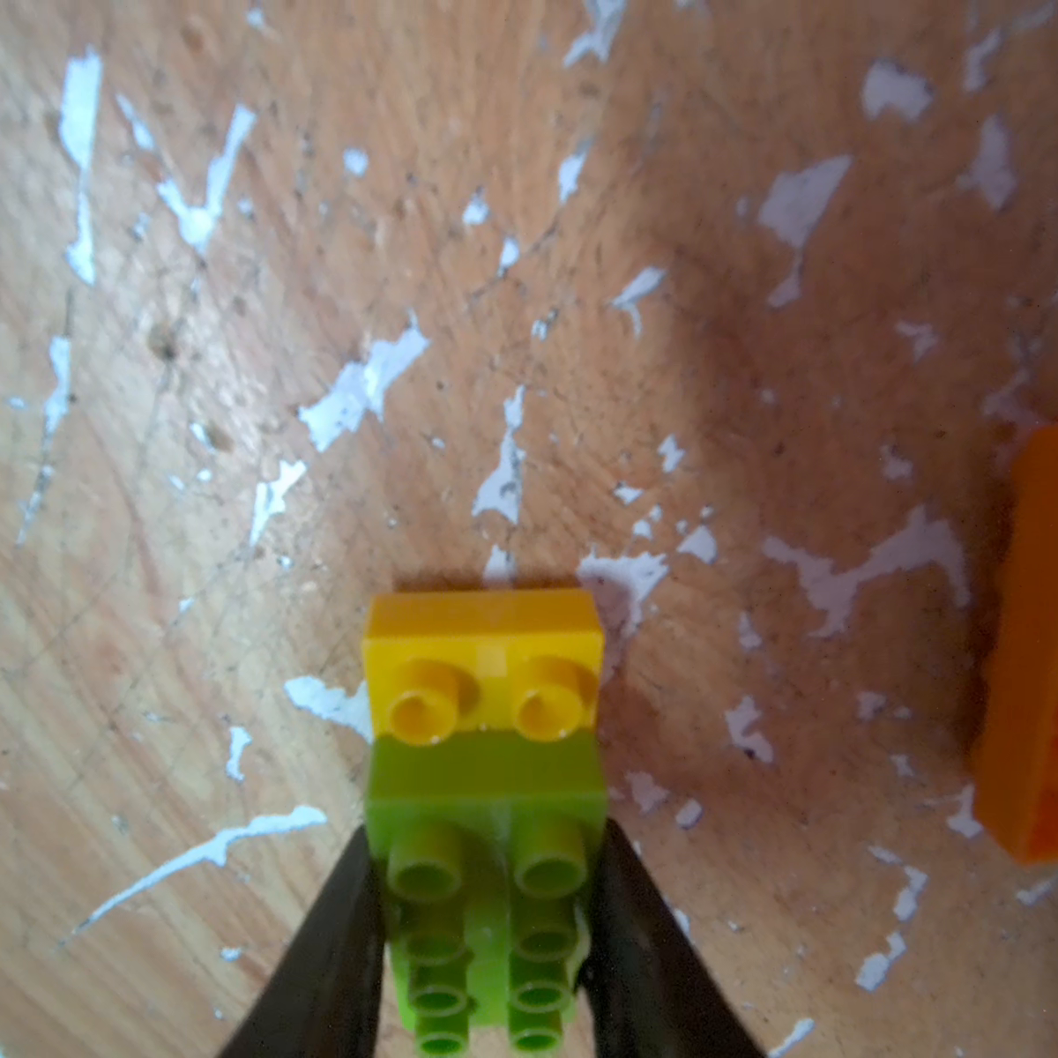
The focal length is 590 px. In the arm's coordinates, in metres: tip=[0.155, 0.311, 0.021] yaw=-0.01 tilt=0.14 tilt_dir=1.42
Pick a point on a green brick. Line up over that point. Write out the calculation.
Green brick: pixel (483, 809)
Going straight down, the gripper lands at: (490, 853)
Offset right in the picture ≈ -0.001 m
Offset up in the picture ≈ 0.020 m
Picture right, in the arm's axes = (cos(yaw), sin(yaw)) = (cos(-0.01), sin(-0.01)) = (1.000, -0.010)
Picture up, in the arm's axes = (-sin(yaw), cos(yaw)) = (0.010, 1.000)
Move = offset right × picture right + offset up × picture up = -0.001 × (1.000, -0.010) + 0.020 × (0.010, 1.000) = (-0.001, 0.020) m
Target = tip + move = (0.155, 0.311) + (-0.001, 0.020) = (0.154, 0.331) m
Length of the move = √((-0.001)² + 0.020²) = 0.02002 m
Lined up before moving (within 0.02 m)? 0.02002 ≥ 0.02, so no
